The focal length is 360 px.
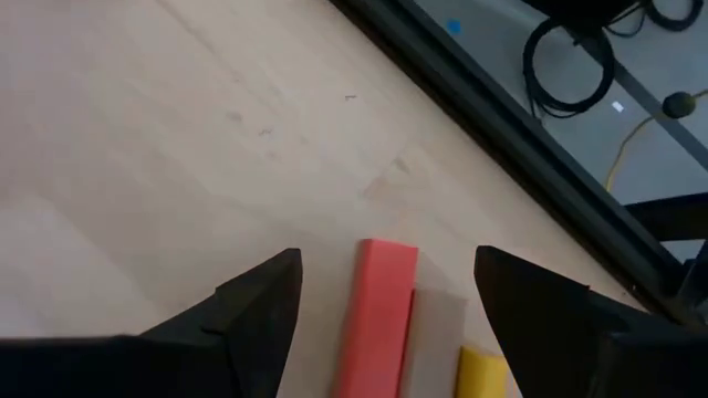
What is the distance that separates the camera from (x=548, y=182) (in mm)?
183

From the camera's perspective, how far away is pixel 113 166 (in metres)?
0.153

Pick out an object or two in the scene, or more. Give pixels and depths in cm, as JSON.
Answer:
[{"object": "red block", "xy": [376, 315], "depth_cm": 15.4}]

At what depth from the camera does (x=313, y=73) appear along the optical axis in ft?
0.587

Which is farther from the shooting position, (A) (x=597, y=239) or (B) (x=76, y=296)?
(A) (x=597, y=239)

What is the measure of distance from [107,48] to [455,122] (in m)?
0.170

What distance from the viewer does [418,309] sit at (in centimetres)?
16.2

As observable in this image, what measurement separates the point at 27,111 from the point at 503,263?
0.194 metres

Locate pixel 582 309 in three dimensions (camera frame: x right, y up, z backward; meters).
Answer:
(0.043, -0.020, -0.067)

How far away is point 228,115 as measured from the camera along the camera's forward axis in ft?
0.548

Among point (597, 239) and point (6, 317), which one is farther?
point (597, 239)

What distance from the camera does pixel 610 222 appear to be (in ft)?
0.617

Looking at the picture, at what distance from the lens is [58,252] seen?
14.4 cm

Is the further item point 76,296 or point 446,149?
point 446,149

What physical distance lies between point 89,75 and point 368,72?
0.422 ft

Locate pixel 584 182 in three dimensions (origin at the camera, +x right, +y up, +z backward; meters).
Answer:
(0.120, 0.010, -0.187)

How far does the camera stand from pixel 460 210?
0.183m

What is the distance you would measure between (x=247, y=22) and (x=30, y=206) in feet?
0.407
